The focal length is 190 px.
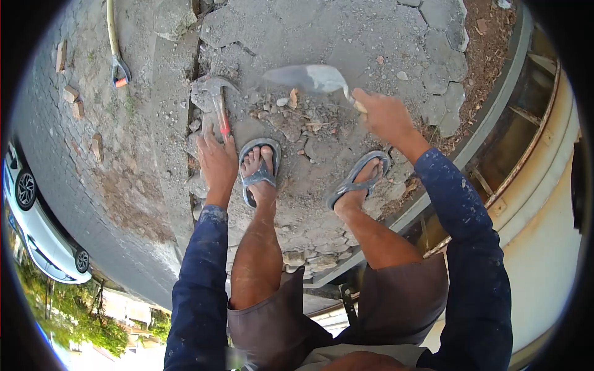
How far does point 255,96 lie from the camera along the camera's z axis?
40.0 centimetres

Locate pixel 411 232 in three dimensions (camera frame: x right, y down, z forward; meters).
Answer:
(1.069, 0.431, 1.513)

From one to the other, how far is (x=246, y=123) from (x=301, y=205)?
0.357m

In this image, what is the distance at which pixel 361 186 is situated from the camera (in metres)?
0.550

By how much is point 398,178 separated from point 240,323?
651mm

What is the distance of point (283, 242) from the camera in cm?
91.9

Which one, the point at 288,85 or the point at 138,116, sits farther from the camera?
the point at 138,116

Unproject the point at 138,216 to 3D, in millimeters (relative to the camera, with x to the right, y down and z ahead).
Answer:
(-1392, 263, 1221)

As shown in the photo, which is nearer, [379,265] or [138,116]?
[379,265]

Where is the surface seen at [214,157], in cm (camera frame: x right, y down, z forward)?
(-16.5, -5.7, 35.2)

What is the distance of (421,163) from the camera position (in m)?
0.268

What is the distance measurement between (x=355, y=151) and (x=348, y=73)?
0.232m

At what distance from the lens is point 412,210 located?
0.813 m

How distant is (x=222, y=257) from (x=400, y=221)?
0.867 meters

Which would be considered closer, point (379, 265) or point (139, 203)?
point (379, 265)

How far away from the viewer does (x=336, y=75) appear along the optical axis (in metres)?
0.329

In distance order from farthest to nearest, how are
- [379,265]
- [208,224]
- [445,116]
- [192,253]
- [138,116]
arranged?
[138,116], [445,116], [379,265], [208,224], [192,253]

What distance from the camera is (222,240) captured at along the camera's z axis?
1.069 ft

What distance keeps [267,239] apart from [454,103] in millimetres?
662

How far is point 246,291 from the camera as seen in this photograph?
253 mm

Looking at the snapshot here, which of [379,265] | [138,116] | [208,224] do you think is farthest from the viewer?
[138,116]

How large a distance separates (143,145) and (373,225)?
113.0 cm

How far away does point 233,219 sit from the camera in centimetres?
76.4
